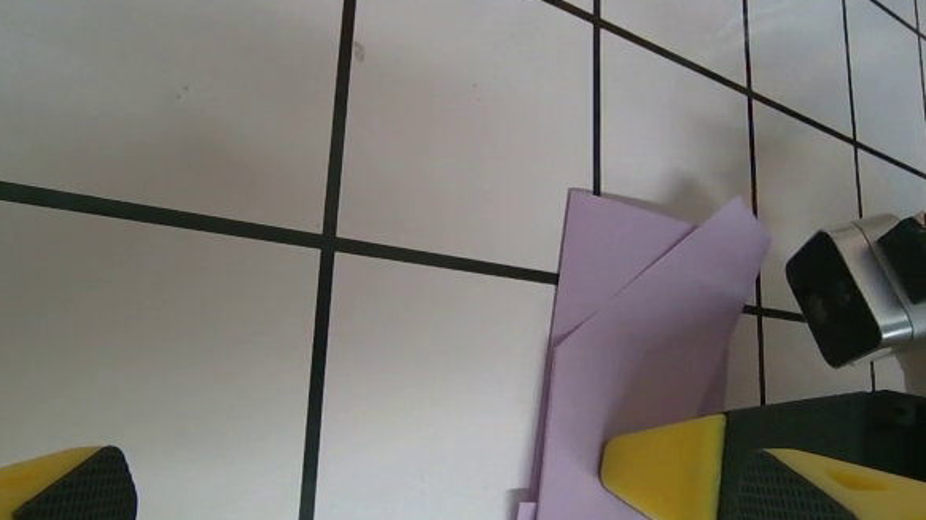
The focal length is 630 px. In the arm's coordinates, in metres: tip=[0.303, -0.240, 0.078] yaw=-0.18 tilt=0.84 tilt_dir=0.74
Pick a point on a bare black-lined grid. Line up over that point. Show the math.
Bare black-lined grid: pixel (328, 244)
Going straight down, the gripper lands at: (270, 433)
Error right in the picture ≈ 0.013 m
Error up in the picture ≈ 0.048 m
Picture right, in the arm's axes = (cos(yaw), sin(yaw)) = (cos(-0.18), sin(-0.18)) = (0.984, -0.179)
Picture up, in the arm's axes = (-sin(yaw), cos(yaw)) = (0.179, 0.984)
Move = error right × picture right + error up × picture up = 0.013 × (0.984, -0.179) + 0.048 × (0.179, 0.984) = (0.021, 0.045) m
New position = tip + move = (0.303, -0.240) + (0.021, 0.045) = (0.324, -0.195) m
Distance to move = √(0.021² + 0.045²) = 0.050 m
Lined up before moving (within 0.02 m)? 0.050 ≥ 0.02, so no
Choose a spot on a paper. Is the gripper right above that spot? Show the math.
Paper: pixel (643, 320)
Going straight down, the gripper lands at: (270, 433)
Error right in the picture ≈ 0.136 m
Error up in the picture ≈ 0.032 m
Picture right, in the arm's axes = (cos(yaw), sin(yaw)) = (cos(-0.18), sin(-0.18)) = (0.984, -0.179)
Picture up, in the arm's axes = (-sin(yaw), cos(yaw)) = (0.179, 0.984)
Move = error right × picture right + error up × picture up = 0.136 × (0.984, -0.179) + 0.032 × (0.179, 0.984) = (0.140, 0.007) m
New position = tip + move = (0.303, -0.240) + (0.140, 0.007) = (0.443, -0.233) m
Distance to move = √(0.140² + 0.007²) = 0.140 m
Lined up (within 0.02 m)? 0.140 ≥ 0.02, so no
